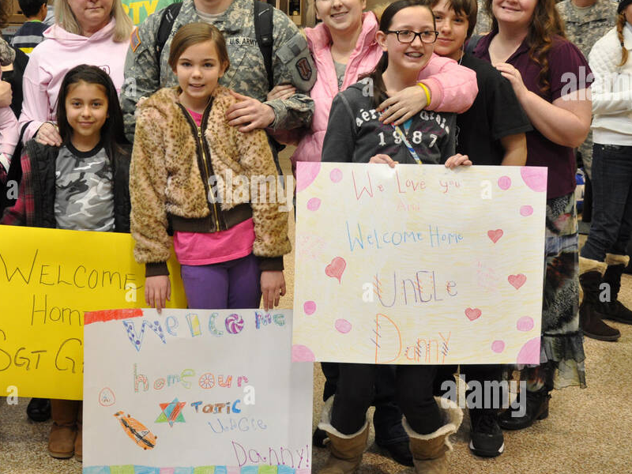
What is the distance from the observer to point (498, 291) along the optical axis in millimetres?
2825

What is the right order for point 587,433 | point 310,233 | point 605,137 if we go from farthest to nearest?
point 605,137 → point 587,433 → point 310,233

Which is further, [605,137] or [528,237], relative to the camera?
[605,137]

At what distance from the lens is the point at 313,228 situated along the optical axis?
2721 mm

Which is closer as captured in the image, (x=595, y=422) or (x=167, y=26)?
(x=167, y=26)

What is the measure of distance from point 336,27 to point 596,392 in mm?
2145

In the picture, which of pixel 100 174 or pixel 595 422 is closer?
pixel 100 174

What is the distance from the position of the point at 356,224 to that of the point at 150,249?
69 centimetres

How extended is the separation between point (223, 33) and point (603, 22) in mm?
3700

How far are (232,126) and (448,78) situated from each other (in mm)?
694

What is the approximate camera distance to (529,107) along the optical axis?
3037mm

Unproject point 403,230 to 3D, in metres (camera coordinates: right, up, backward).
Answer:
(0.27, 0.02, -2.76)

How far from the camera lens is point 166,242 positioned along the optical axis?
293cm

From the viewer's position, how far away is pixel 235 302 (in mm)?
3018

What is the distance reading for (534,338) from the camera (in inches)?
113

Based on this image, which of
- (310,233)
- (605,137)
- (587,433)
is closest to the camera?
(310,233)

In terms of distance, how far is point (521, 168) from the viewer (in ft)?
9.09

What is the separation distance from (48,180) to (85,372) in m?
0.69

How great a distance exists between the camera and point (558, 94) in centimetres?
317

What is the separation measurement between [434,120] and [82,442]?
1607 mm

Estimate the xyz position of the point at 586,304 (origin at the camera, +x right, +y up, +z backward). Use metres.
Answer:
(1.48, -0.37, -5.02)

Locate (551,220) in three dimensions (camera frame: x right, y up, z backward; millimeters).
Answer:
(862, 60, -3355)

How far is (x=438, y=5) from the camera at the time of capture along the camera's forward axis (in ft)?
9.92
